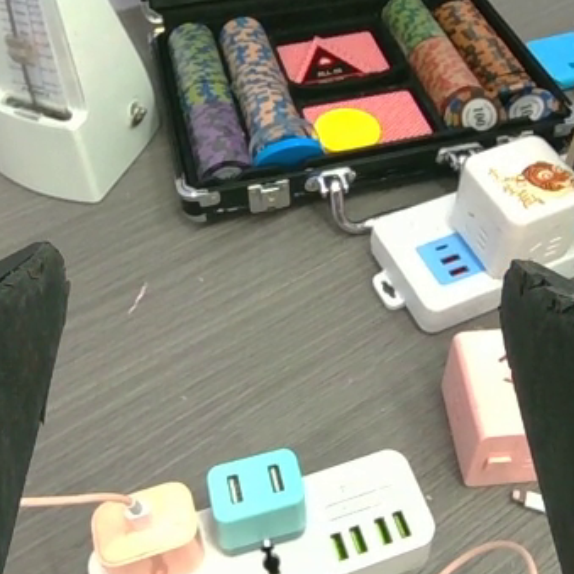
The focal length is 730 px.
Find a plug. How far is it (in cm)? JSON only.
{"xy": [254, 486], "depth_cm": 31.2}
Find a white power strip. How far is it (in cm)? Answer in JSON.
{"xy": [364, 539], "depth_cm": 33.8}
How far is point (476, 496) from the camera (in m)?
0.380
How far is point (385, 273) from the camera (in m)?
0.476
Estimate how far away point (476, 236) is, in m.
0.445
